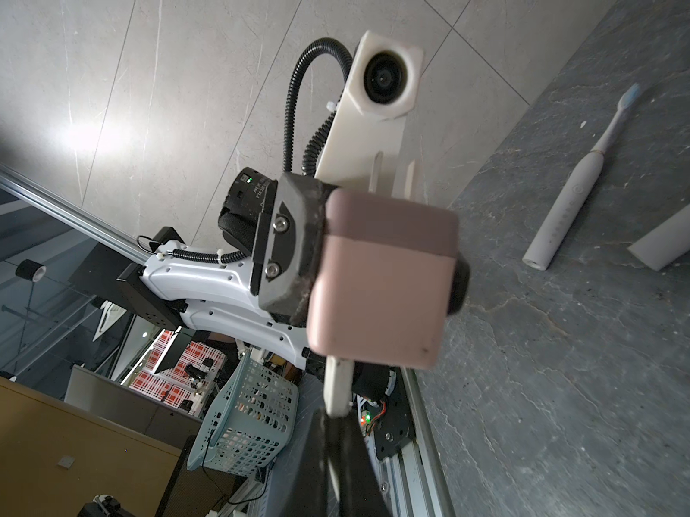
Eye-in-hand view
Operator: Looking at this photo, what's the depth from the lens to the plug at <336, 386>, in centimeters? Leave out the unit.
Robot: 9.0
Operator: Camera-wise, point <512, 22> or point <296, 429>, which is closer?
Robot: point <512, 22>
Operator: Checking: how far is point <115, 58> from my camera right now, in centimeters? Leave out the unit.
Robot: 53.5
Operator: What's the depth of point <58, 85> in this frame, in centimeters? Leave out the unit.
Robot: 55.4
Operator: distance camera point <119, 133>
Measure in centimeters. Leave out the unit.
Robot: 59.1
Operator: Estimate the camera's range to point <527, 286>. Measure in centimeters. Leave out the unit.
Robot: 33.8
